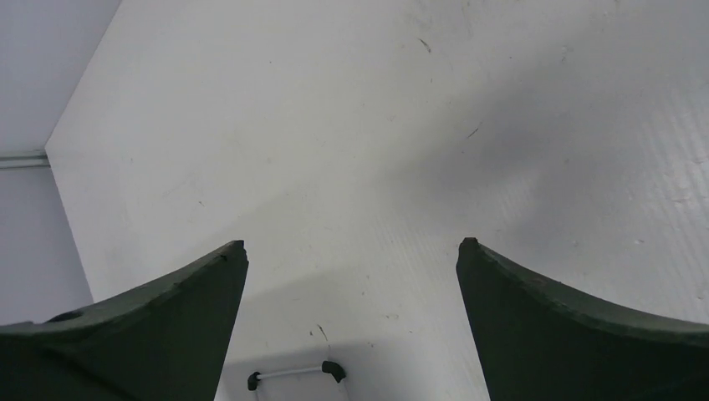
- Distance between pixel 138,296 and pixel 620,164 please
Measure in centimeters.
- 23.0 centimeters
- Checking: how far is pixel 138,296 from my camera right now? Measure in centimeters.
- 8.7 centimeters
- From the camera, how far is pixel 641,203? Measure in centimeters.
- 19.3 centimeters
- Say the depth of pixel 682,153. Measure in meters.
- 0.180 meters
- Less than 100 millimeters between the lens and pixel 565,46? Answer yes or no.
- no
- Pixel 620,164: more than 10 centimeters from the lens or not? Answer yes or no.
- yes
